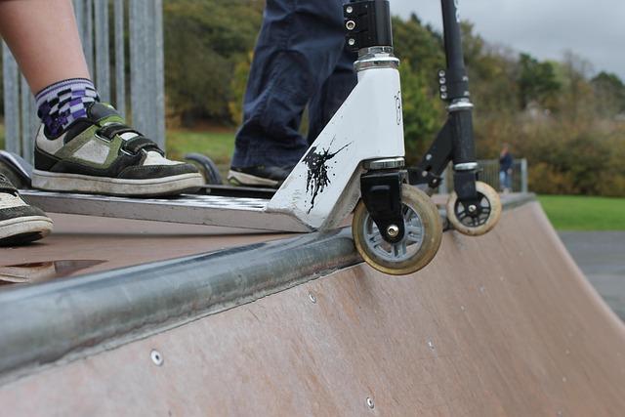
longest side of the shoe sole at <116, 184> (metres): 0.23
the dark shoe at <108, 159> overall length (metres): 0.22
